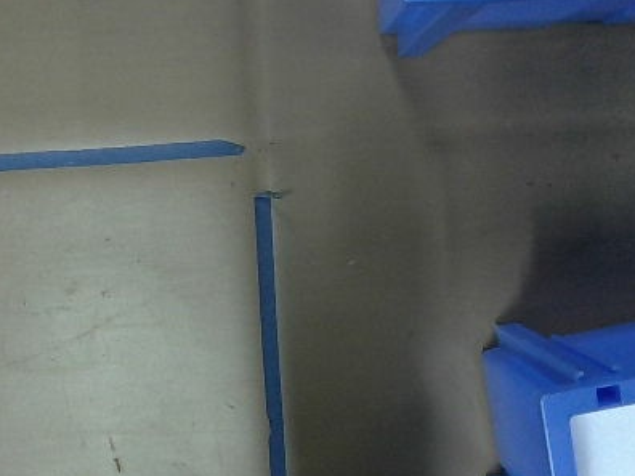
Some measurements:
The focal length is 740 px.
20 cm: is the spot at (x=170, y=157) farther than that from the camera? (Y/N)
Y.

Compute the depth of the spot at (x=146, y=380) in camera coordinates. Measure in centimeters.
~45.2 cm.

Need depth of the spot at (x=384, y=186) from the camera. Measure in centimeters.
~45.1 cm.

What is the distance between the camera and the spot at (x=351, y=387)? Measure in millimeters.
~460 mm.

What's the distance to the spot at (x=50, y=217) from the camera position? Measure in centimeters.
~44.0 cm.

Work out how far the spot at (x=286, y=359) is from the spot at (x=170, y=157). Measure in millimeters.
~142 mm.

